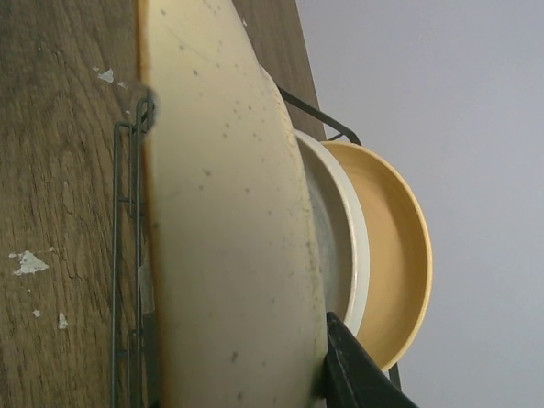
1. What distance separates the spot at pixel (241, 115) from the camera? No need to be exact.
6 cm.
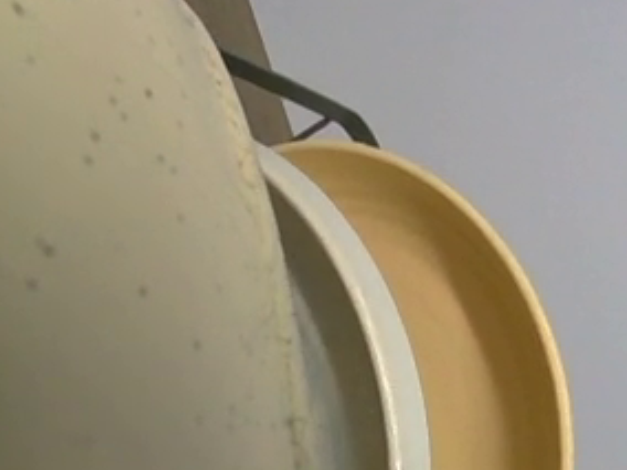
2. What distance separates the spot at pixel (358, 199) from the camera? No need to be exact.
29 cm.
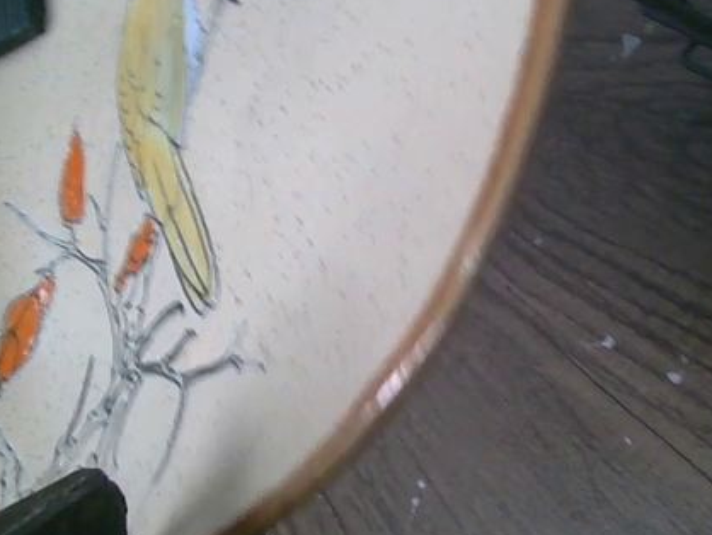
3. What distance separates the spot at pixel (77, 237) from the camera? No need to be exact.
17 cm.
